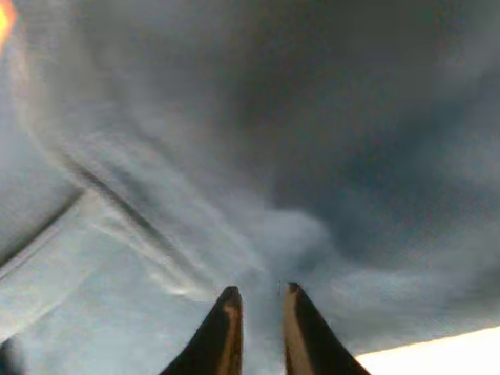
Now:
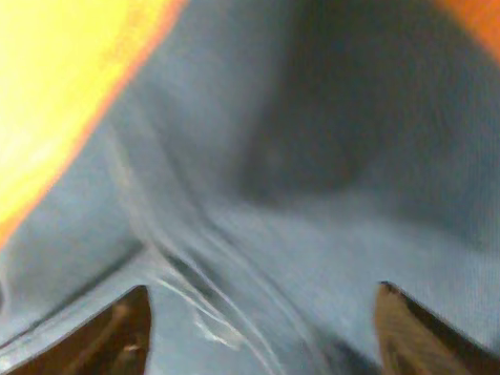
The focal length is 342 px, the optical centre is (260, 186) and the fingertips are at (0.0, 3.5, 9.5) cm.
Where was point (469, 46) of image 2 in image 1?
out of view
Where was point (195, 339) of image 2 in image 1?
[156, 295]
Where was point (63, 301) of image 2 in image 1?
out of view
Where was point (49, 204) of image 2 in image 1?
out of view
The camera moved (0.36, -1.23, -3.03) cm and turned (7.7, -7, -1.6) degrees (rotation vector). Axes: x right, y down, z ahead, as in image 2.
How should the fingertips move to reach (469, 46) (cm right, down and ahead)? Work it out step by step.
In image 1: out of view, so can't triangulate
Depth ≈ 12.4 cm
Right of the camera = (x - centre x) * depth / focal length = (469 - 260) * 12.4 / 342 = 7.6 cm
Down from the camera = (y - centre y) * depth / focal length = (46 - 186) * 12.4 / 342 = -5.1 cm
From the fingertips = (right, down, depth) - fingertips = (7.6, -5.1, 12.4) - (0.0, 3.5, 9.5) = (7.6, -8.6, 2.9) cm
Would the fingertips close on that exact spot? no
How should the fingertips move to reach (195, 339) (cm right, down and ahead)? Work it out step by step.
In image 1: (156, 295)
Lens distortion: small
Corrected for the turn = (156, 295) rotated by (-7.7, 7, 1.6) degrees = (192, 341)
Disparity in x = 192 - 195 = -3 px, too small to triangulate
Depth ≈ 20.7 cm
Right of the camera = (x - centre x) * depth / focal length = (195 - 260) * 20.7 / 342 = -3.9 cm
Down from the camera = (y - centre y) * depth / focal length = (339 - 186) * 20.7 / 342 = 9.3 cm
From the fingertips = (right, down, depth) - fingertips = (-3.9, 9.3, 20.7) - (0.0, 3.5, 9.5) = (-3.9, 5.8, 11.2) cm
Would the fingertips close on that exact spot? no
